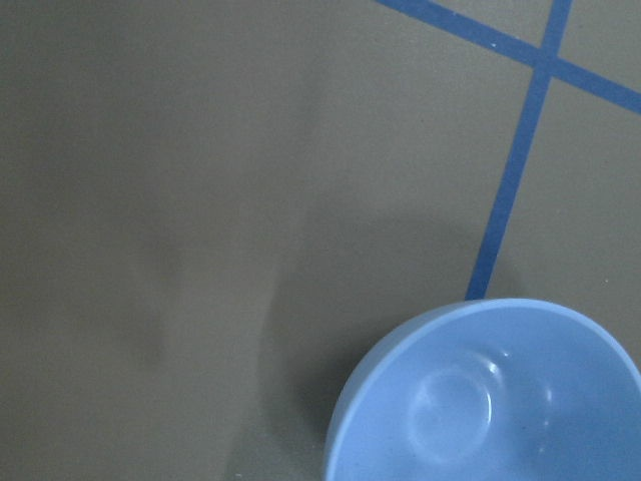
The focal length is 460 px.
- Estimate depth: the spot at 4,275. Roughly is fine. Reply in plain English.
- Maybe 19 centimeters.
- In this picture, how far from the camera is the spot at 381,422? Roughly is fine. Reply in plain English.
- About 20 centimeters.
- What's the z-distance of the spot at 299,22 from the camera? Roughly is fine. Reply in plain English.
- It's about 20 centimeters away.
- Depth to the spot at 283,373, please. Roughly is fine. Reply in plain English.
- The camera is 21 centimeters from the spot at 283,373.
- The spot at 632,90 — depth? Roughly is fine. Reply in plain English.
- 24 centimeters from the camera.
